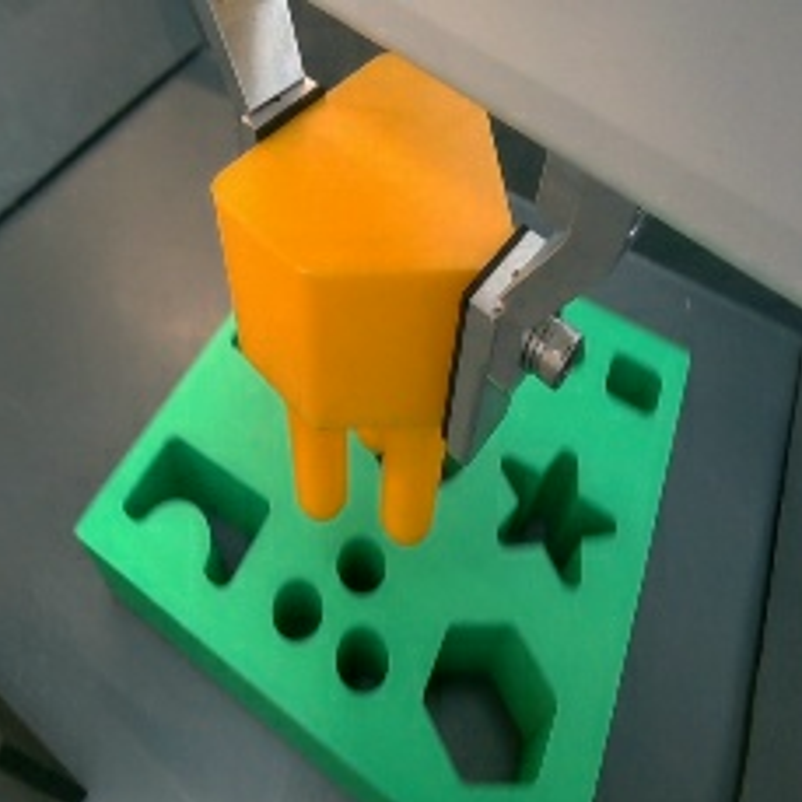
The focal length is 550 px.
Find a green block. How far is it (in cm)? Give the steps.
Location: (523, 590)
Opposite edges: (95, 500), (632, 620)
Size in the image = √((632 − 95)² + (620 − 500)²) = 550 px
Physical size ≈ 24.4 cm
Depth = focal length × physical size ÷ size in the image = 550 × 24.4 ÷ 550 = 24.4 cm
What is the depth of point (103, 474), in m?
0.320
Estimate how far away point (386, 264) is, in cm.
11.1
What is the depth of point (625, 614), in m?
0.233
